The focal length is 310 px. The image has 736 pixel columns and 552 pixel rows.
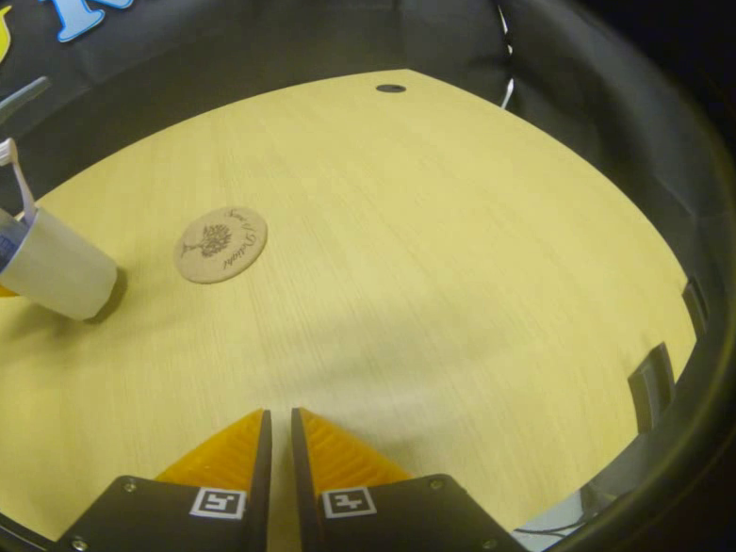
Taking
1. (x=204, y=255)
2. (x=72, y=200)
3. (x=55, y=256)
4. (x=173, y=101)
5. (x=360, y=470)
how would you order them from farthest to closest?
1. (x=173, y=101)
2. (x=72, y=200)
3. (x=204, y=255)
4. (x=55, y=256)
5. (x=360, y=470)

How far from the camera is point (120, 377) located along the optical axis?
16.5cm

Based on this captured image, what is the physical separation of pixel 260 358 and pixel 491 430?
6.42 inches

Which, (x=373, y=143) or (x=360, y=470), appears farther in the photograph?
(x=373, y=143)

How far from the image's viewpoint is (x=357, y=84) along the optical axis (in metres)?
0.48

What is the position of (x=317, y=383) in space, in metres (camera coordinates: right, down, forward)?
(-0.029, 0.076, 0.177)

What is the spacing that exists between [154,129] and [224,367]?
0.58 metres

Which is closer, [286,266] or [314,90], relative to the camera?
[286,266]

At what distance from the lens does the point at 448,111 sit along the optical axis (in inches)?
15.90

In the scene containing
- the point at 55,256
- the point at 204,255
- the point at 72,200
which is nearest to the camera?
the point at 55,256

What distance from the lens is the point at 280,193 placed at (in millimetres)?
290

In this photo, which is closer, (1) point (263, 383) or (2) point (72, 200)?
(1) point (263, 383)

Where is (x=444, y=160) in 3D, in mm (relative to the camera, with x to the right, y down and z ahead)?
(94, -146, 318)

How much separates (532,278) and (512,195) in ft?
0.37

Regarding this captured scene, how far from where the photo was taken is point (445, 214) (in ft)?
0.87

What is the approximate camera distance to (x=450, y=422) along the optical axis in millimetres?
162

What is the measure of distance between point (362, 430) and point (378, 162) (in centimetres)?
29.2

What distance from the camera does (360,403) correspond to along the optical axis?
0.556 ft

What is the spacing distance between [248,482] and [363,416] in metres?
0.10

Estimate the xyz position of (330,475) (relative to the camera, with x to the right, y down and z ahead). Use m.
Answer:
(-0.008, 0.079, 0.085)

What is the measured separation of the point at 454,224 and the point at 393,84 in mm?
433

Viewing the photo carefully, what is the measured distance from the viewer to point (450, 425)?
16.1cm

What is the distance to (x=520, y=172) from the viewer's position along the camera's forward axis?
0.31 meters
